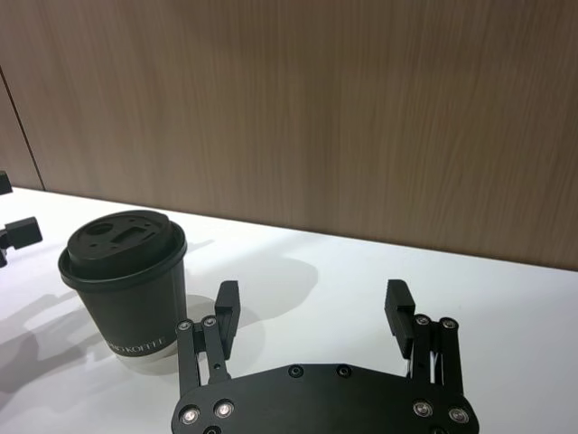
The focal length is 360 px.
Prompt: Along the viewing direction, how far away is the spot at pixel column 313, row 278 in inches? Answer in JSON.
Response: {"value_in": 15}

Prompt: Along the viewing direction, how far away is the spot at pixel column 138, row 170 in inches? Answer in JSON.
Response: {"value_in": 20}

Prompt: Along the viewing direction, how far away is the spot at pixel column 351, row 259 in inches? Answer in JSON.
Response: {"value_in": 16}

